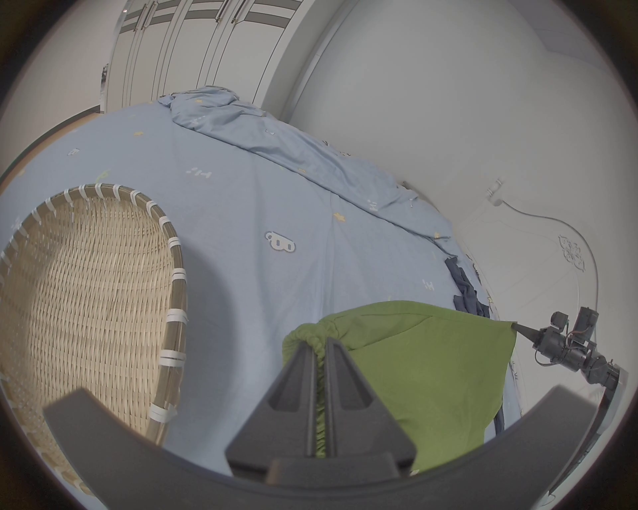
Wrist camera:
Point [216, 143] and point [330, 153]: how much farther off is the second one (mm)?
about 140 mm
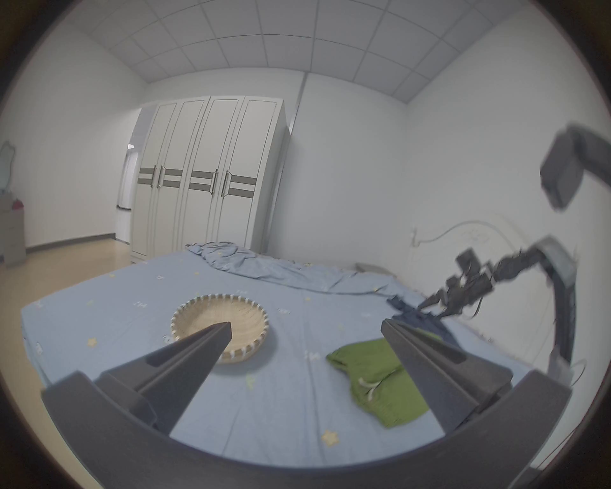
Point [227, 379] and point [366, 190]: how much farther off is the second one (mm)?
about 1622 mm
